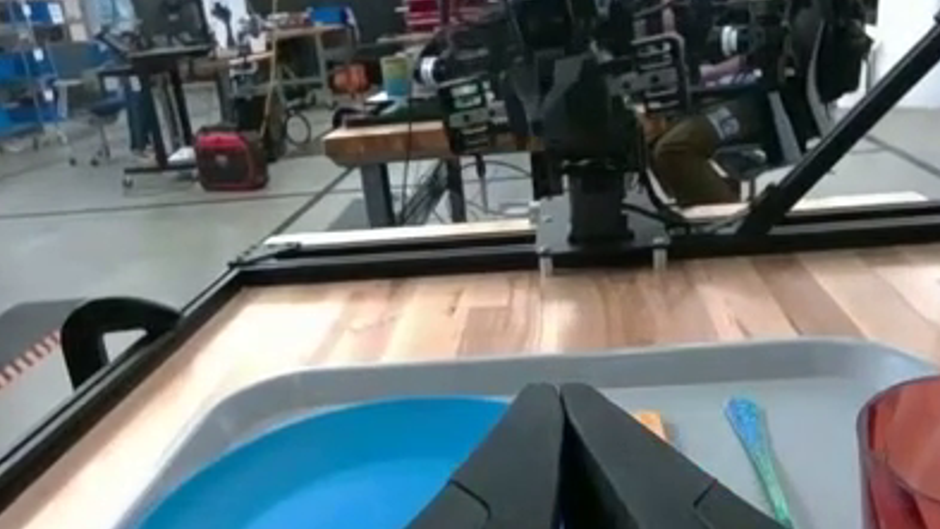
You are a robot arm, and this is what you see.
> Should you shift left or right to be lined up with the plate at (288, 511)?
left
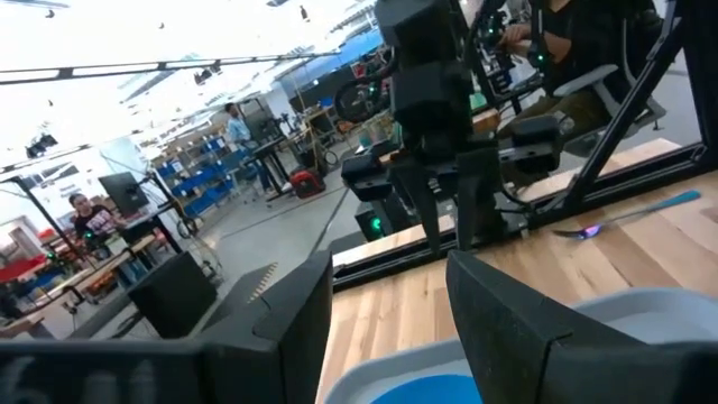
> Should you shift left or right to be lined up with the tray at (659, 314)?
right
